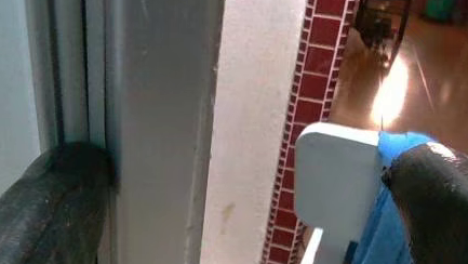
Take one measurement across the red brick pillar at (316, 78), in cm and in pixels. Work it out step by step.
True size ≈ 7.6 cm
Edge pixels: (294, 74), (336, 82)
Apparent size = √((336 - 294)² + (82 - 74)²) = 43 px
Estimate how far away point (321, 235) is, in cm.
72.0
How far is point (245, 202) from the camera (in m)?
0.961
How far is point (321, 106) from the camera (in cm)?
79.0
